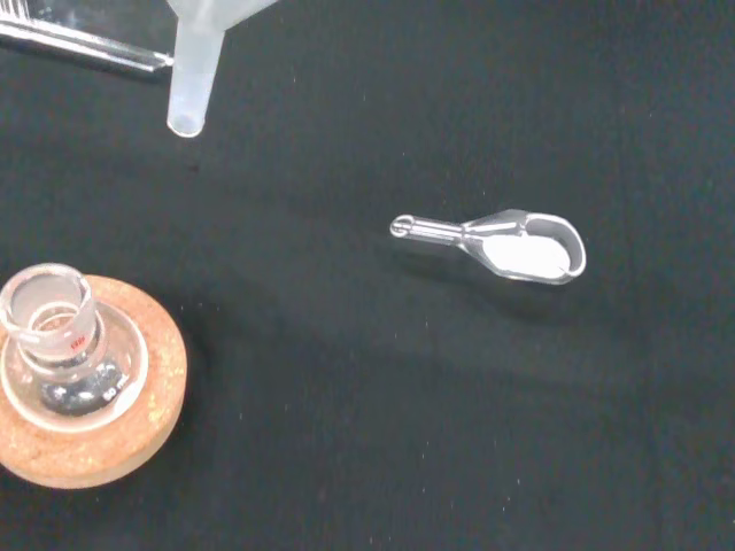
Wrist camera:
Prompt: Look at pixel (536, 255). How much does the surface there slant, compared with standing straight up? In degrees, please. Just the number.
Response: 70

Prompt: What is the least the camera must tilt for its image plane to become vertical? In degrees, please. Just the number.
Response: 59

